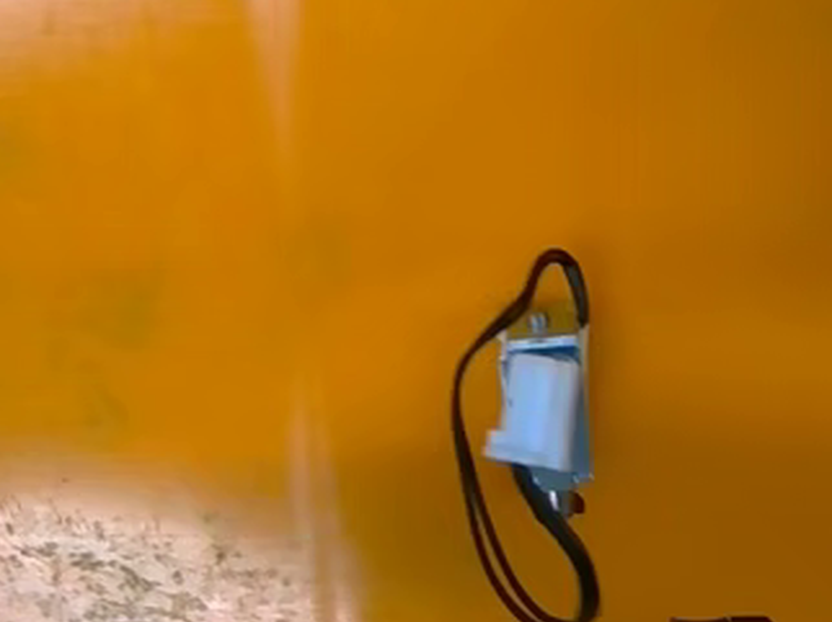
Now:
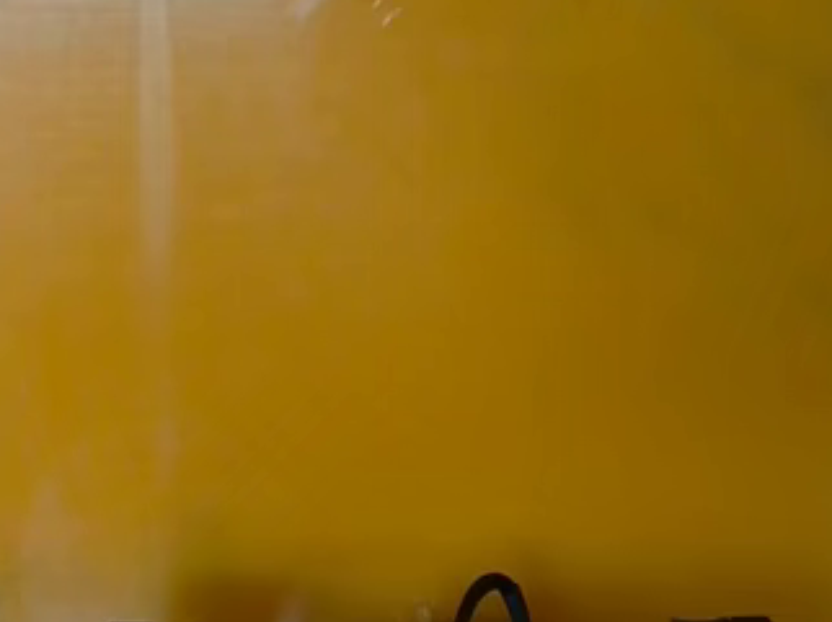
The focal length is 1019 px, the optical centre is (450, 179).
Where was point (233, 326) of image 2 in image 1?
[334, 51]
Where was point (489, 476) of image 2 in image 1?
[550, 175]
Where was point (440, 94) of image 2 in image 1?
out of view
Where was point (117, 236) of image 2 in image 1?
out of view
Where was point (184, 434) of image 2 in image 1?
[295, 146]
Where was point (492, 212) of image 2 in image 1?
out of view
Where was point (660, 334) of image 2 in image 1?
[693, 48]
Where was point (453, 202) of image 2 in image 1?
out of view
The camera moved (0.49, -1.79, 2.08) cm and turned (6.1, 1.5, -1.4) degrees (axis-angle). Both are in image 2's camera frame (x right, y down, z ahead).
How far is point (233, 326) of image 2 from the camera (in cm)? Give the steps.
Match in image 1: (334, 51)
Lens distortion: small
Without the rotation = (334, 51) rotated by (-6.1, -1.5, 1.4) degrees = (310, 157)
Disparity in y = 157 − 326 = -169 px
Pixels from centre = 157 − 179 = -22 px
Depth = (focal length × move down − pixels from centre × move ahead) / disparity = (1019 × (-1.79) − (-22) × 2.08) / (-169) = (-1824.01 − (-45.76)) / (-169) = -1778.25 / (-169) = 10.5 cm
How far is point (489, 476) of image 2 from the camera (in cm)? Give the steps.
Match in image 1: (550, 175)
Lens distortion: small
Without the rotation = (550, 175) rotated by (-6.1, -1.5, 1.4) degrees = (522, 286)
Disparity in y = 286 − 476 = -190 px
Pixels from centre = 286 − 179 = 107 px
Depth = (focal length × move down − pixels from centre × move ahead) / disparity = (1019 × (-1.79) − 107 × 2.08) / (-190) = (-1824.01 − 222.56) / (-190) = -2046.57 / (-190) = 10.8 cm
